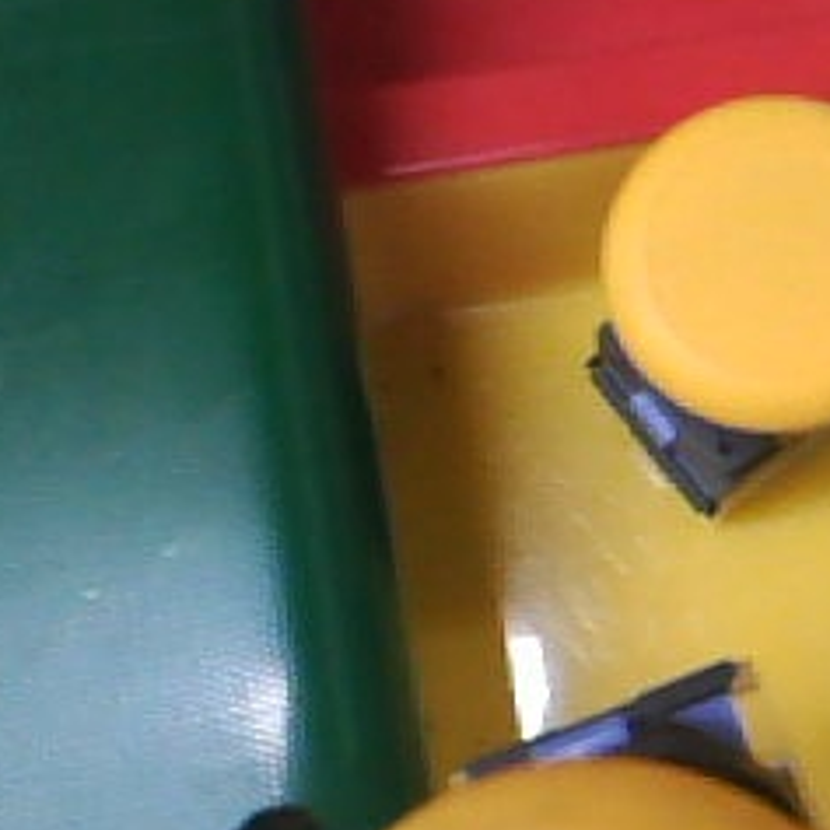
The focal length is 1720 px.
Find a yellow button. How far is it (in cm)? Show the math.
Pixel: (775, 229)
Endpoints: (770, 99), (770, 429)
Apparent span = 429 − 99 = 330 px
Real span ≈ 3.7 cm
Depth = focal length × real span ÷ apparent span = 1720 × 3.7 ÷ 330 = 19.3 cm
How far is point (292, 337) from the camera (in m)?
0.200
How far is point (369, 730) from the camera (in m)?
0.193
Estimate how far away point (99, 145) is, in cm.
20.3
